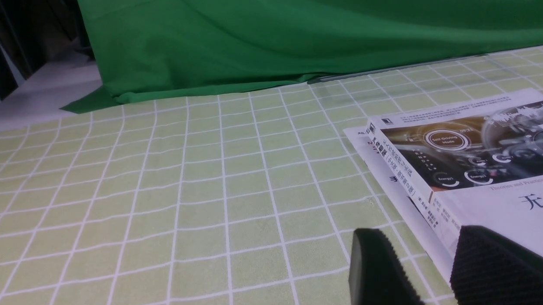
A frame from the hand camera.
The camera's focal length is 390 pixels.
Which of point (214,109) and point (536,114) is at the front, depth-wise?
Point (536,114)
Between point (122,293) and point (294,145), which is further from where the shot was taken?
Point (294,145)
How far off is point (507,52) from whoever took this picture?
59.2 cm
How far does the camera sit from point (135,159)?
47.2 cm
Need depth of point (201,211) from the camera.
37.2 cm
